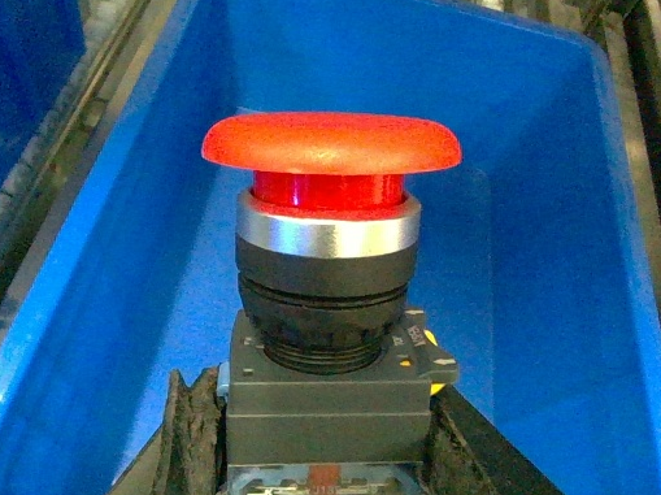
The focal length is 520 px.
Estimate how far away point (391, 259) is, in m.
0.08
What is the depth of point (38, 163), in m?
0.48
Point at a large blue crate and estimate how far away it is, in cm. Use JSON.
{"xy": [248, 53], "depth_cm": 48.9}
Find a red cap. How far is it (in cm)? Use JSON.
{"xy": [314, 161], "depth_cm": 6.8}
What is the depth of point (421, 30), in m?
0.44
